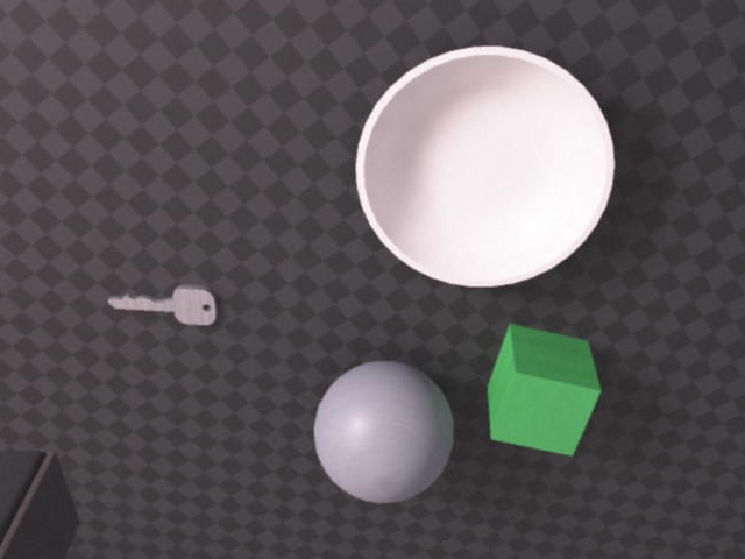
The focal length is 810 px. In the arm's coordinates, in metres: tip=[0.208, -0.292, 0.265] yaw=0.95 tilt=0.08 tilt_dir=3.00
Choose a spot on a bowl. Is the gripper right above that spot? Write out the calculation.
Bowl: at (484, 167)
Spot straight below the gripper: (456, 16)
Offset right in the image ≈ 0.014 m
Offset up in the image ≈ -0.063 m
Image right, in the arm's axes = (cos(yaw), sin(yaw)) = (cos(0.95), sin(0.95)) = (0.582, 0.813)
Image up, in the arm's axes = (-sin(yaw), cos(yaw)) = (-0.813, 0.582)
Move = offset right × image right + offset up × image up = 0.014 × (0.582, 0.813) + (-0.063) × (-0.813, 0.582) = (0.059, -0.025) m
New position = tip + move = (0.208, -0.292) + (0.059, -0.025) = (0.267, -0.317) m
Length of the move = √(0.059² + (-0.025)²) = 0.064 m
Lined up (within 0.02 m)? 0.064 ≥ 0.02, so no
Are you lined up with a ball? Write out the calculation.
Ball: at (383, 431)
Spot straight below the gripper: (456, 16)
Offset right in the image ≈ -0.027 m
Offset up in the image ≈ -0.165 m
Image right, in the arm's axes = (cos(yaw), sin(yaw)) = (cos(0.95), sin(0.95)) = (0.582, 0.813)
Image up, in the arm's axes = (-sin(yaw), cos(yaw)) = (-0.813, 0.582)
Move = offset right × image right + offset up × image up = -0.027 × (0.582, 0.813) + (-0.165) × (-0.813, 0.582) = (0.118, -0.118) m
New position = tip + move = (0.208, -0.292) + (0.118, -0.118) = (0.326, -0.410) m
Length of the move = √(0.118² + (-0.118)²) = 0.167 m
Lined up (within 0.02 m)? 0.167 ≥ 0.02, so no
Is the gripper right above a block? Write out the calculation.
Block: at (541, 390)
Spot straight below the gripper: (456, 16)
Offset right in the image ≈ 0.043 m
Offset up in the image ≈ -0.155 m
Image right, in the arm's axes = (cos(yaw), sin(yaw)) = (cos(0.95), sin(0.95)) = (0.582, 0.813)
Image up, in the arm's axes = (-sin(yaw), cos(yaw)) = (-0.813, 0.582)
Move = offset right × image right + offset up × image up = 0.043 × (0.582, 0.813) + (-0.155) × (-0.813, 0.582) = (0.151, -0.055) m
New position = tip + move = (0.208, -0.292) + (0.151, -0.055) = (0.359, -0.347) m
Length of the move = √(0.151² + (-0.055)²) = 0.161 m
Lined up (within 0.02 m)? 0.161 ≥ 0.02, so no
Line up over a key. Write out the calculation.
Key: at (179, 303)
Spot straight below the gripper: (456, 16)
Offset right in the image ≈ -0.129 m
Offset up in the image ≈ -0.135 m
Image right, in the arm's axes = (cos(yaw), sin(yaw)) = (cos(0.95), sin(0.95)) = (0.582, 0.813)
Image up, in the arm's axes = (-sin(yaw), cos(yaw)) = (-0.813, 0.582)
Move = offset right × image right + offset up × image up = -0.129 × (0.582, 0.813) + (-0.135) × (-0.813, 0.582) = (0.035, -0.183) m
New position = tip + move = (0.208, -0.292) + (0.035, -0.183) = (0.243, -0.475) m
Length of the move = √(0.035² + (-0.183)²) = 0.186 m
Already lined up (within 0.02 m)? 0.186 ≥ 0.02, so no
